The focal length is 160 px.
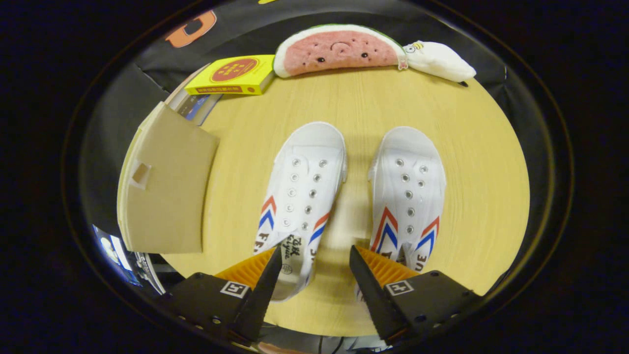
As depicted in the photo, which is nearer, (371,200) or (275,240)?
(275,240)

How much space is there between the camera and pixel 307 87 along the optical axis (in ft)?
0.89

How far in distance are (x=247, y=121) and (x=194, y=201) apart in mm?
205

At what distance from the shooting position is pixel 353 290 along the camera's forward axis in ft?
0.50

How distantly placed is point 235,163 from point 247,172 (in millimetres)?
37

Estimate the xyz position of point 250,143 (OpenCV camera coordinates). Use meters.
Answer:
(-0.118, -0.073, 0.248)

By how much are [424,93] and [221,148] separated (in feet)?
1.42

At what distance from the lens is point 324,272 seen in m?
0.17

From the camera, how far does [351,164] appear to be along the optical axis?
201 millimetres

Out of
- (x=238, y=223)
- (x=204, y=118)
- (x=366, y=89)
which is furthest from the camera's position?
(x=204, y=118)

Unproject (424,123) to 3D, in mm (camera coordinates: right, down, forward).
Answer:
(174, -109, 201)

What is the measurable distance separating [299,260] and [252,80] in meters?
0.38

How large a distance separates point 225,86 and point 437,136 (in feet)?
1.44

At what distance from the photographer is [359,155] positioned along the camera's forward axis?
0.666 feet

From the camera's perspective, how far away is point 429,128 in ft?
0.64

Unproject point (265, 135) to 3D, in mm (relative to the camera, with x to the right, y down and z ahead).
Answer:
(-90, -88, 247)

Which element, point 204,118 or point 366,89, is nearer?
point 366,89

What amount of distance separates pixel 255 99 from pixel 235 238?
0.32 m

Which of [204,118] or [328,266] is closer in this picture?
[328,266]

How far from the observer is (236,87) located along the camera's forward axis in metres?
0.26

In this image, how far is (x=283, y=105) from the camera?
265 millimetres

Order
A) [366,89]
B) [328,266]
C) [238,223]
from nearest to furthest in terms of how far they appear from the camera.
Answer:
1. [328,266]
2. [238,223]
3. [366,89]

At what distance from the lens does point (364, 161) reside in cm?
19.9
